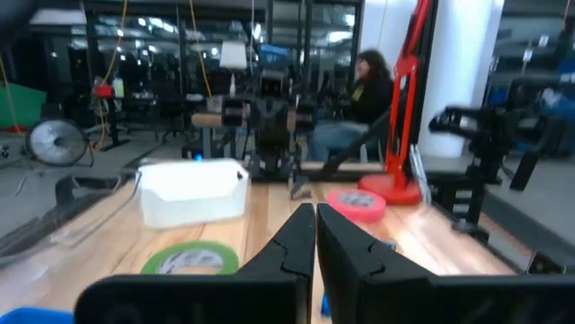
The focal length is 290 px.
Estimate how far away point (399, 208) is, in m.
0.631
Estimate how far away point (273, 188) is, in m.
0.714
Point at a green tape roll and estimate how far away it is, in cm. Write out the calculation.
Pixel: (200, 253)
Endpoints: (151, 257), (237, 257)
Size in pixels = 237 - 151 = 86 px
Actual size: about 11.4 cm
Distance from the camera = focal length * actual size / size in pixels = 290 * 11.4 / 86 = 38.4 cm
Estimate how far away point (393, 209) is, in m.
0.624
